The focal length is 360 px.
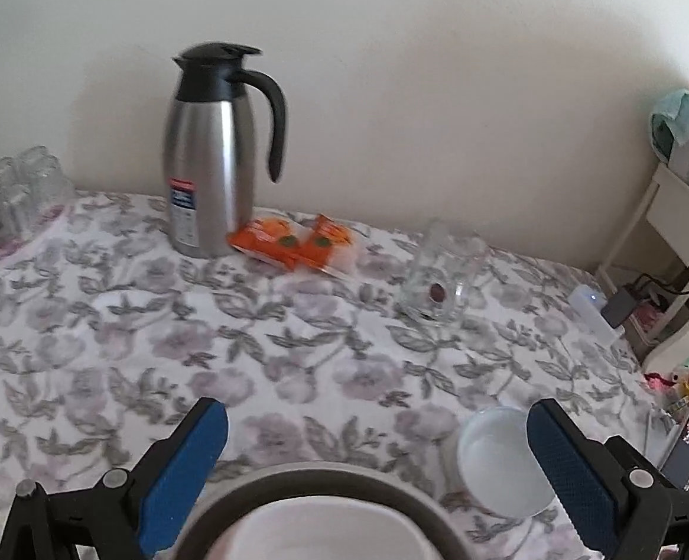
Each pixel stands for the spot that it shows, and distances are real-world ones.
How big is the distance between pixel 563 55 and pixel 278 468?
65.0 cm

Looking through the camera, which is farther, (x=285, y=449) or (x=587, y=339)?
(x=587, y=339)

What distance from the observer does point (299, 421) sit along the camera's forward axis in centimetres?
32.9

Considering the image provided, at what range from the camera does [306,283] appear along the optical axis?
1.513 feet

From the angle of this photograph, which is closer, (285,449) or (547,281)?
(285,449)

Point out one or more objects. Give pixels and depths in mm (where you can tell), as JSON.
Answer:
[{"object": "dark-rimmed round tray", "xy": [318, 481], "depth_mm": 239}, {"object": "steel thermos jug", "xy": [211, 152], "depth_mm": 390}, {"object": "glass mug", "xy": [439, 280]}]

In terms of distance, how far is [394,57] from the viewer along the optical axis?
1.459ft

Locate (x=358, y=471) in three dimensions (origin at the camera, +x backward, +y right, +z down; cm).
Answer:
(-24.8, 0.8, 14.5)

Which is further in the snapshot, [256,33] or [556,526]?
[256,33]

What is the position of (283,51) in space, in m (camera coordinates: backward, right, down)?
(-0.439, -0.093, -0.326)

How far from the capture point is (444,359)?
0.404 meters

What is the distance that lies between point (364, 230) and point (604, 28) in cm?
54.6

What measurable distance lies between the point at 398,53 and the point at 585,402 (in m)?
0.549

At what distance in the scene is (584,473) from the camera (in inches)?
2.58

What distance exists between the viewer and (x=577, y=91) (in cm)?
44.5

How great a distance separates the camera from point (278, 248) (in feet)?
1.513

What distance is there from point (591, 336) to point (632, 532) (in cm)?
56.6

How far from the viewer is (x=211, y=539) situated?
0.625 ft
